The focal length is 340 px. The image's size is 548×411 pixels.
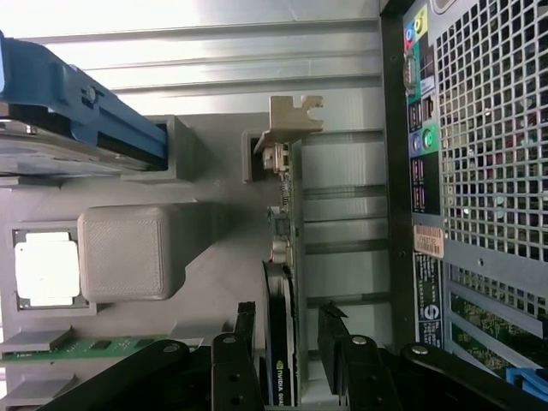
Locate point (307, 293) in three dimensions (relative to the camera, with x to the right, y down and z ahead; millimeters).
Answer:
(25, 62, 249)

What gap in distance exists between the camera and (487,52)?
14.4cm

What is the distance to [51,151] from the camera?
12.5 centimetres

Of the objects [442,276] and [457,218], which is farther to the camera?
[442,276]

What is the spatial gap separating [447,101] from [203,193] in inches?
6.36

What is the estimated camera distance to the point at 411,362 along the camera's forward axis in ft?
0.31

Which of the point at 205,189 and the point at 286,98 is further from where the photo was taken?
the point at 205,189

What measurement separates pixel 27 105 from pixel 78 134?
0.069ft

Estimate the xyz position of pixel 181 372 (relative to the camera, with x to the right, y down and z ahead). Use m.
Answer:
(-0.025, 0.045, 0.092)

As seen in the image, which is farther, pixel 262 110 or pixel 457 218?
pixel 262 110

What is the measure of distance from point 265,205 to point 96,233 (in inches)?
5.92

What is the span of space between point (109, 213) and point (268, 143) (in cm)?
8.0

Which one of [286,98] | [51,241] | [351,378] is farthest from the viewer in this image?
[51,241]

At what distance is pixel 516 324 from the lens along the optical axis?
14.1 cm

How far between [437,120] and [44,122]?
184mm

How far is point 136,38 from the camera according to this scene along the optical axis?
0.24 metres

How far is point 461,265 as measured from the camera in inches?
6.78

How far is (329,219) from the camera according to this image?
0.809ft

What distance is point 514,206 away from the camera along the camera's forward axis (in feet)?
0.44

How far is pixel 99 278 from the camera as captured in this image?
0.322ft

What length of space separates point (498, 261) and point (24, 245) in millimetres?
274

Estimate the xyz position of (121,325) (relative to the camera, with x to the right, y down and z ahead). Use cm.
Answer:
(-10.9, 8.3, 24.0)

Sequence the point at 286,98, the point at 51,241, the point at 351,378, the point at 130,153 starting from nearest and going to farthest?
the point at 351,378 < the point at 286,98 < the point at 130,153 < the point at 51,241
